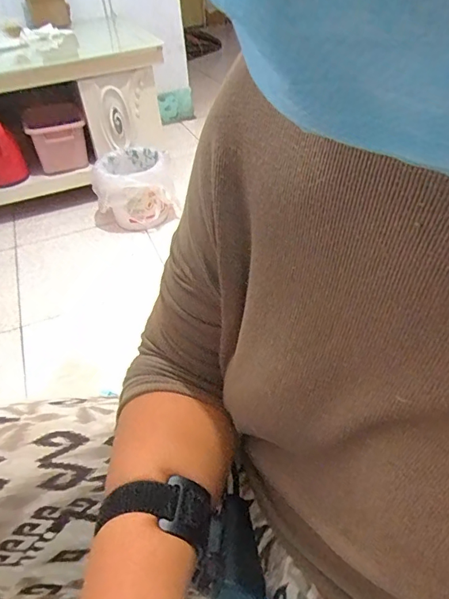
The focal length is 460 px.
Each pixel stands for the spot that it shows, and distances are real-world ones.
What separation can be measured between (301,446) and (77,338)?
96.6 centimetres

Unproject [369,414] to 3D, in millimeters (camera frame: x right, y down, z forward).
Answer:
(70, 55, 219)

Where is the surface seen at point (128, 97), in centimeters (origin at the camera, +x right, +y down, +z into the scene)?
(-31.2, -65.5, 147.6)

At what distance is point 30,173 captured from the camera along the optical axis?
5.453 ft

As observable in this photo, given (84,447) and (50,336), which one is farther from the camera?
(50,336)

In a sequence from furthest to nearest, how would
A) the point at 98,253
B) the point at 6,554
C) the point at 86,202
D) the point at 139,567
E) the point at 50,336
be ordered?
the point at 86,202
the point at 98,253
the point at 50,336
the point at 6,554
the point at 139,567

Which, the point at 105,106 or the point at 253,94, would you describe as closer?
the point at 253,94

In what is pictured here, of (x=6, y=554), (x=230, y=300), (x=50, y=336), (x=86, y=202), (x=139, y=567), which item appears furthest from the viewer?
(x=86, y=202)

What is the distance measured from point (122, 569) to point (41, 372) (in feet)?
2.982

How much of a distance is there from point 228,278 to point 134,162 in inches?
52.98

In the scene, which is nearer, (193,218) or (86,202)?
(193,218)

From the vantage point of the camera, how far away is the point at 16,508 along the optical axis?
34.3 centimetres

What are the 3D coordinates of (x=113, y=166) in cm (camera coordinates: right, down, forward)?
(-35.3, -42.0, 144.2)

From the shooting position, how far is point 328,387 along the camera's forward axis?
233 mm

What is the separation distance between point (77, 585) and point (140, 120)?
4.707ft

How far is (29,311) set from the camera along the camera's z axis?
118.5 centimetres

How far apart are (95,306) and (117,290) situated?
0.335 feet

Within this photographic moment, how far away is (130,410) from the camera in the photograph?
0.322 m

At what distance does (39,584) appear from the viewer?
0.364 m

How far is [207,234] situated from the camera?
277mm

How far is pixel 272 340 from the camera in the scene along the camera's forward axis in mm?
253

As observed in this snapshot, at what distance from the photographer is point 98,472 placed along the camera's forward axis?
367mm

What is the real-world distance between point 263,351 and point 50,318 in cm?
102.5
